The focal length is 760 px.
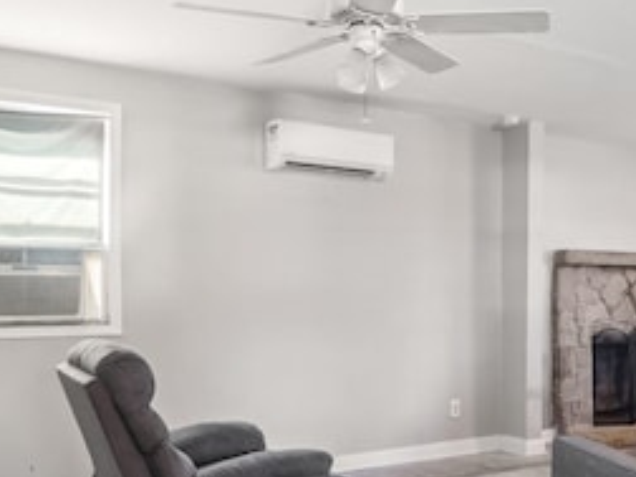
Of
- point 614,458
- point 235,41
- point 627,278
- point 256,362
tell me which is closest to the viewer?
point 614,458

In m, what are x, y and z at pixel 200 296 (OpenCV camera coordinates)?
(-0.67, 0.36, 4.71)

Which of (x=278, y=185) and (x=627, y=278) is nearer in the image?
(x=278, y=185)

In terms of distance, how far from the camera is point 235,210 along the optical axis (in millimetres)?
4836

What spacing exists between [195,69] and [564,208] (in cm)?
307

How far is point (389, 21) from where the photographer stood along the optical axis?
2.84 m

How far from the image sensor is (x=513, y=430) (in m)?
5.48

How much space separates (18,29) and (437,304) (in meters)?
3.04

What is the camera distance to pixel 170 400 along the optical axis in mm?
4590

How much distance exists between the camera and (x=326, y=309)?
16.6 ft

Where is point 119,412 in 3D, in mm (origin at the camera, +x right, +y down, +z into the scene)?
(-625, 572, 2578)

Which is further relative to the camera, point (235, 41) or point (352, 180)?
point (352, 180)

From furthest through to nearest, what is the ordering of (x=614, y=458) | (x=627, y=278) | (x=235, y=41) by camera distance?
(x=627, y=278), (x=235, y=41), (x=614, y=458)

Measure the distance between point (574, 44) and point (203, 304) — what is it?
256 centimetres

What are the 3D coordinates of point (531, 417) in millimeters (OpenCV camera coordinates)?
(1572, 1319, 5369)

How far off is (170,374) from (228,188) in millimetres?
1164

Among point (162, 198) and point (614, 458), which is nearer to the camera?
point (614, 458)

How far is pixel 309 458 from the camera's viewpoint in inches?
111

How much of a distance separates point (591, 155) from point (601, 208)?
0.45 metres

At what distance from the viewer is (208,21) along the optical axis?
377cm

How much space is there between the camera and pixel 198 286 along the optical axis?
15.4 ft

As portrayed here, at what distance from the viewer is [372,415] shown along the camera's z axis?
5.16 metres

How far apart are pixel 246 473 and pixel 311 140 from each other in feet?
8.29
